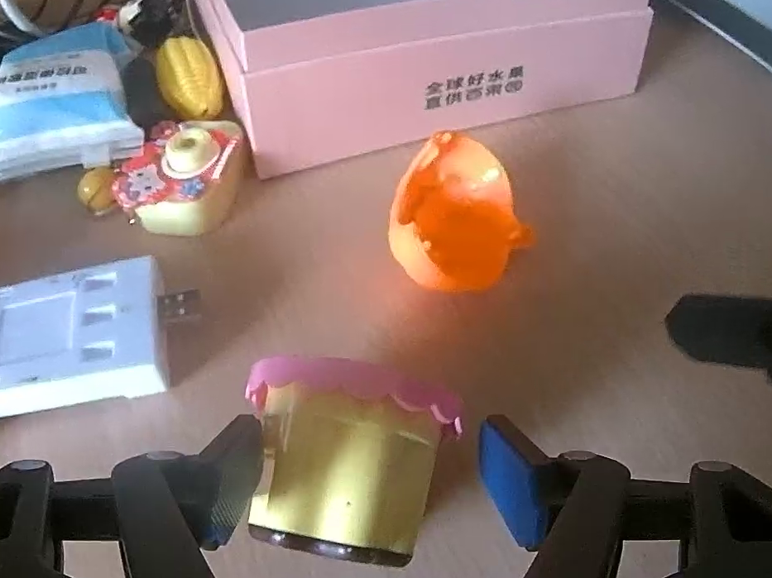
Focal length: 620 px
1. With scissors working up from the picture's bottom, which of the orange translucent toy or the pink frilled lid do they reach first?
The pink frilled lid
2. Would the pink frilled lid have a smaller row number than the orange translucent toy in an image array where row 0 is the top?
No
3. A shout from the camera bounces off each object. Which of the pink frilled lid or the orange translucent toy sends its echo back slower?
The orange translucent toy
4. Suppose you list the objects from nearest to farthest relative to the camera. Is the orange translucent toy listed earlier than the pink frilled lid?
No
